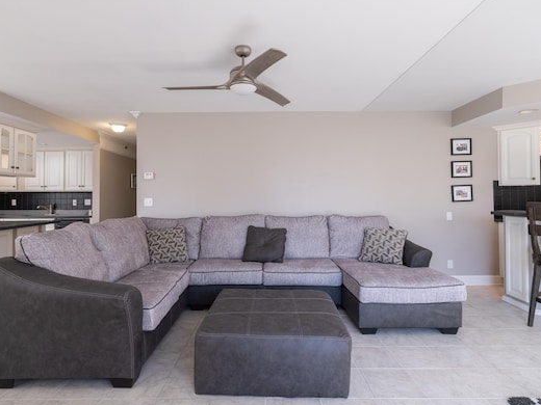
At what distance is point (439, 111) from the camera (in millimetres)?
4137

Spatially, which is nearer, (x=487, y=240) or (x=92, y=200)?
(x=487, y=240)

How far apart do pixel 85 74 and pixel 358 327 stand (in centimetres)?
344

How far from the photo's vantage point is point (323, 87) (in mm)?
3220

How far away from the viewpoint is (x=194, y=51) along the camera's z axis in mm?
2378

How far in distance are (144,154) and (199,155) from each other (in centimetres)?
75

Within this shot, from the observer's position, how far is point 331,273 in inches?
125

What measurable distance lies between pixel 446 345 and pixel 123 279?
2777 mm

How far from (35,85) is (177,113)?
1553 millimetres

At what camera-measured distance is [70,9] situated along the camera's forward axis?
1.83 metres

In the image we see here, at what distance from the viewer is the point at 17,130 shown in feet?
12.7

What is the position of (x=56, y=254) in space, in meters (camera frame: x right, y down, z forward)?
(-1.49, 0.36, 2.08)

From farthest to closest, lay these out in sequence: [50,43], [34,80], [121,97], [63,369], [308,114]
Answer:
[308,114] > [121,97] > [34,80] > [50,43] > [63,369]

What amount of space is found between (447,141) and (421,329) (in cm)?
261

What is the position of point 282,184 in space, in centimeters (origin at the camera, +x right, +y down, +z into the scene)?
(16, -26, 413)

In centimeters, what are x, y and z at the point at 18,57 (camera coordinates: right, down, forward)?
(-210, -121, 243)

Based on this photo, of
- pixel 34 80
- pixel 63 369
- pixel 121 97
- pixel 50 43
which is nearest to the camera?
pixel 63 369

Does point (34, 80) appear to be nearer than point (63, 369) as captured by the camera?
No

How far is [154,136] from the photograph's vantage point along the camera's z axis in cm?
408

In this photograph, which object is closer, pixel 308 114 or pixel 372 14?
pixel 372 14

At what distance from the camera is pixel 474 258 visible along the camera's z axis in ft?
13.7

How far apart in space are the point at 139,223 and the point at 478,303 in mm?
3933

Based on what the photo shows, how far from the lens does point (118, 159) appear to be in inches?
247
